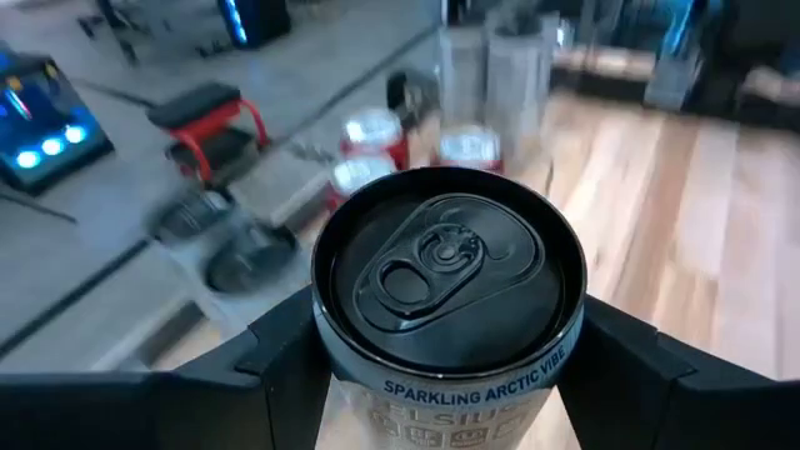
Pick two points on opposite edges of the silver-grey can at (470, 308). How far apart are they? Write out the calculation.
Physical size ~ 5.2 cm
Edges: (313, 308), (583, 308)
Size in the image = 583 - 313 = 270 px
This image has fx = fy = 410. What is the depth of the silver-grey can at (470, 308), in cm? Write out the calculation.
Distance from the camera = focal length * physical size / size in the image = 410 * 5.2 / 270 = 7.9 cm
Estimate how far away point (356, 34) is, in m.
3.332
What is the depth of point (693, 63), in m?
0.578
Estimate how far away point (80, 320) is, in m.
1.484
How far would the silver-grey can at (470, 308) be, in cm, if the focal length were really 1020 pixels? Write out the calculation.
Distance from the camera = focal length * physical size / size in the image = 1020 * 5.2 / 270 = 19.6 cm
